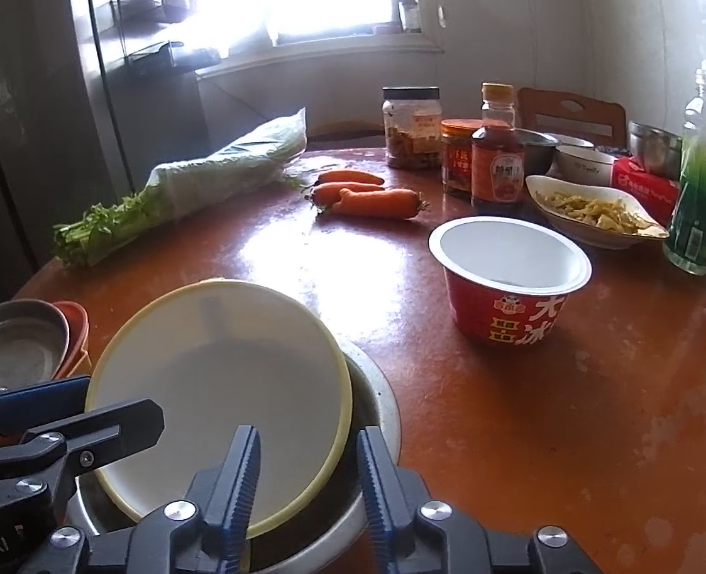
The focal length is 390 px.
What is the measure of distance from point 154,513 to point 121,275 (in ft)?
1.237

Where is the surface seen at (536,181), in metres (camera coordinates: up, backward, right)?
(0.138, -0.443, 0.234)

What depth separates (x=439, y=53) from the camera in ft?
3.987

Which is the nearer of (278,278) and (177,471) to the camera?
(177,471)

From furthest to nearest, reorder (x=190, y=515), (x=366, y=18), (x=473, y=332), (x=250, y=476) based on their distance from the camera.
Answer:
(x=366, y=18)
(x=473, y=332)
(x=250, y=476)
(x=190, y=515)

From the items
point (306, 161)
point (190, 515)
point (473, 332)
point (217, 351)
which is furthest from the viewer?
point (306, 161)

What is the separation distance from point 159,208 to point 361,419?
0.412 meters

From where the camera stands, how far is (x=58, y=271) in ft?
1.341

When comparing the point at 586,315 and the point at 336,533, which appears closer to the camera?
the point at 336,533

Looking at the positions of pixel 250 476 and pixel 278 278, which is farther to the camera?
pixel 278 278

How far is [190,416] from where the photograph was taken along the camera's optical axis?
0.151m

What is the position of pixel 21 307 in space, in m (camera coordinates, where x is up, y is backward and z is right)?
(-0.007, -0.239, -0.277)

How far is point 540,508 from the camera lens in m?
0.141

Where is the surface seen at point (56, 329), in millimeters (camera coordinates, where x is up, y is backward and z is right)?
(-26, -236, -229)

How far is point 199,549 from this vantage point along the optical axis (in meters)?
0.060

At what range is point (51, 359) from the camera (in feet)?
0.730

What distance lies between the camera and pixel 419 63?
124.4 centimetres

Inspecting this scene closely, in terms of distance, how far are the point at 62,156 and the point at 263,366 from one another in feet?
3.465

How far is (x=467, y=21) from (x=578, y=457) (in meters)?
1.469

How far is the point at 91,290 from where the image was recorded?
0.350 metres

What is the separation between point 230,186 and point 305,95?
0.994m

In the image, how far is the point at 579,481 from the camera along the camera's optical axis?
0.489 ft

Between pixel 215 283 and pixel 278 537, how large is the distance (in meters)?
0.111
